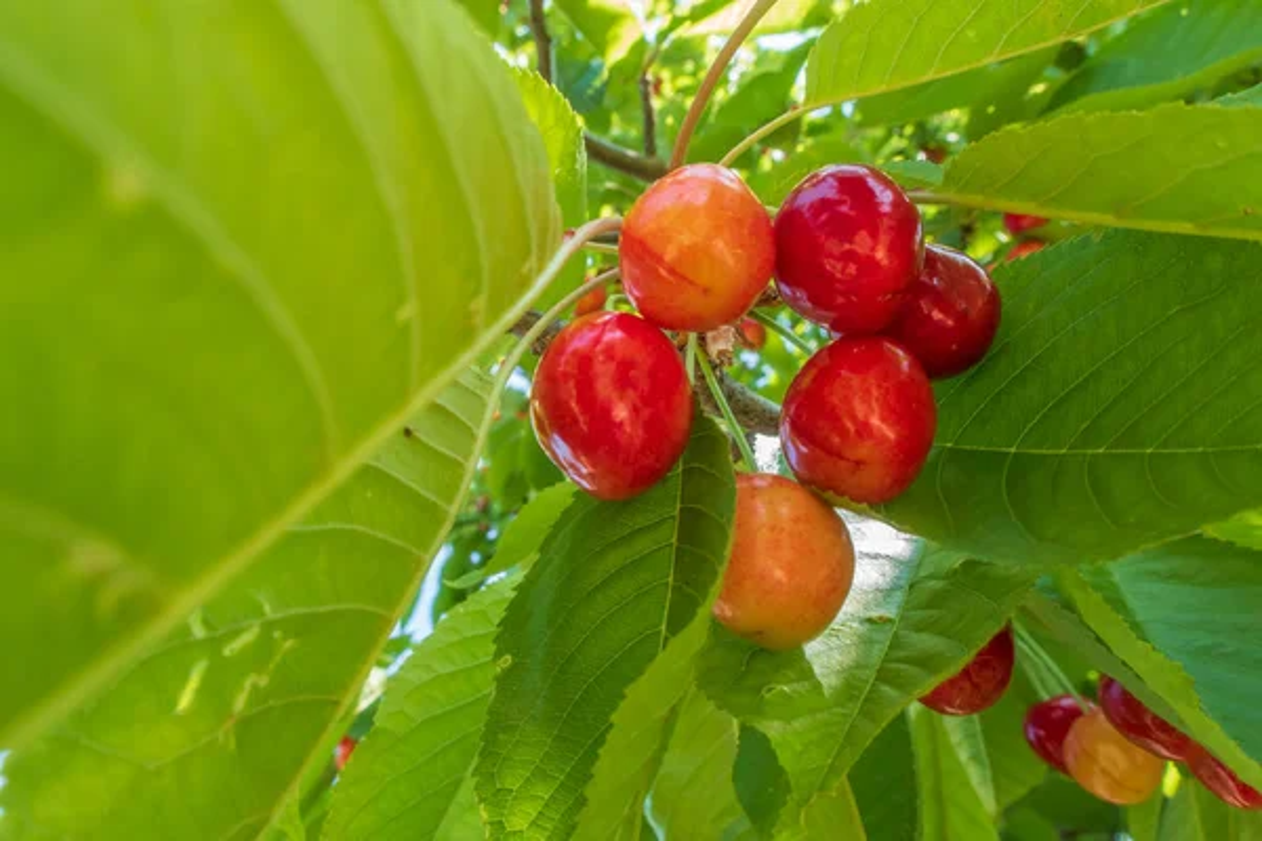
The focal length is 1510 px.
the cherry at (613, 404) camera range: 192 millimeters
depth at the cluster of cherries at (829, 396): 200 millimeters
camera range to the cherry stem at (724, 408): 226 millimeters
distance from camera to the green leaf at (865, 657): 201 millimeters
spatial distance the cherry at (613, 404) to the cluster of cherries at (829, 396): 30 millimeters
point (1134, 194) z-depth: 193 millimeters
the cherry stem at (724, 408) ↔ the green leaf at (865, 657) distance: 45 millimeters
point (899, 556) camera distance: 221 millimeters
